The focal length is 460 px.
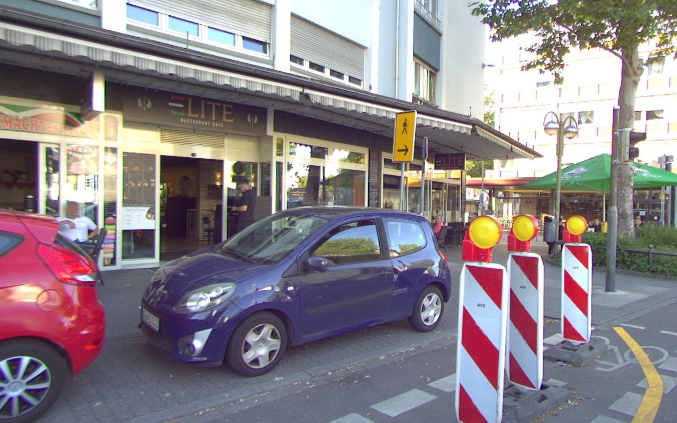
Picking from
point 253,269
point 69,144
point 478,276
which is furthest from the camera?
point 478,276

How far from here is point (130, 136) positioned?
383 inches

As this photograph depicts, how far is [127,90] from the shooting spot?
899 cm

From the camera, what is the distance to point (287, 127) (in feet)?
36.5

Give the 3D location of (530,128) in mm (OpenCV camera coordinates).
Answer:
(14011, -5860, 32776)

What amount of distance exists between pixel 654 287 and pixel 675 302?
1.30 m

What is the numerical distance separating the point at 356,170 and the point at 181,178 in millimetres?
8395

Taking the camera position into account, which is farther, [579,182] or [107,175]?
[579,182]

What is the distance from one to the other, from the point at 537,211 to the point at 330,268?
40.4 meters

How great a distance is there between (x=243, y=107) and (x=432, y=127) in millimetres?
5674

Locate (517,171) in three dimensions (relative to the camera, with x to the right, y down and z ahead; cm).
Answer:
(1326, -280, 3325)

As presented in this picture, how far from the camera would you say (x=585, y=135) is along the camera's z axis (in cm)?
3063

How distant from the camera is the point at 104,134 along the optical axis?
28.8 feet

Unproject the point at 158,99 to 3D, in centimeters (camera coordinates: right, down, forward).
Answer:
(-348, -210, 931)

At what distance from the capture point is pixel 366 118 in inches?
475

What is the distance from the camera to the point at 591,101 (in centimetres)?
3042

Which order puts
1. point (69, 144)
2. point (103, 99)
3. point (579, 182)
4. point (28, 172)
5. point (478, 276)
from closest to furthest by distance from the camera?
point (103, 99) < point (69, 144) < point (478, 276) < point (28, 172) < point (579, 182)

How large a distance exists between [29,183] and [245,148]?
6.28 metres

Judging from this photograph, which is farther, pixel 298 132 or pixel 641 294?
pixel 298 132

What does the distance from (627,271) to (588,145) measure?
77.3ft

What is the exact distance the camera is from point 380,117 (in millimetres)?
11840

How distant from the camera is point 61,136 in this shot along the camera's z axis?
27.6 ft

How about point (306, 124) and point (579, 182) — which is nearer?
point (306, 124)
